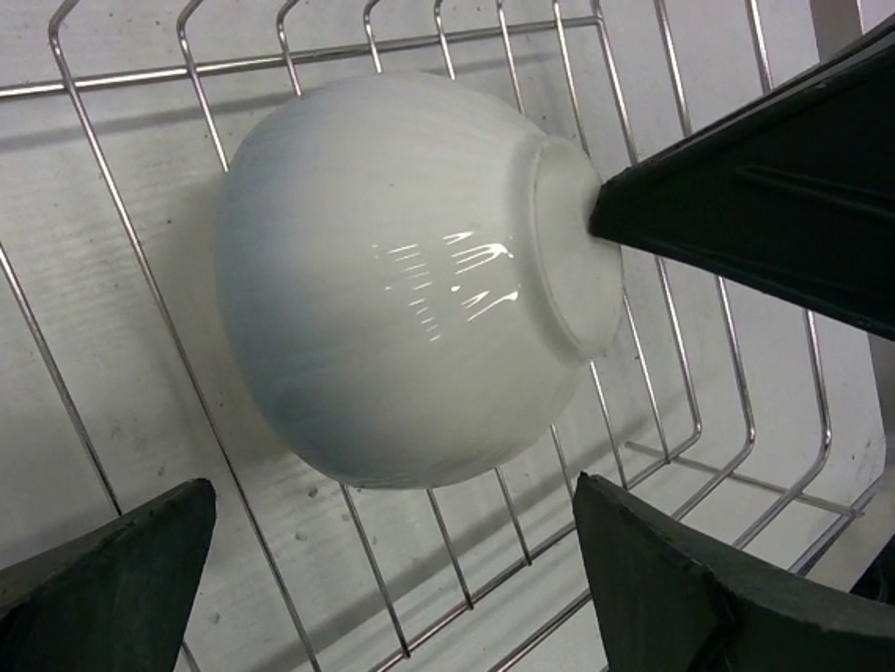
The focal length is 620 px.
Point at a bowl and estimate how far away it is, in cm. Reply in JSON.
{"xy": [395, 284], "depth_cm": 12.3}
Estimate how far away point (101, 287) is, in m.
0.180
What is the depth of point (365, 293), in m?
0.122
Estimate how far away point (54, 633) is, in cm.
8.3
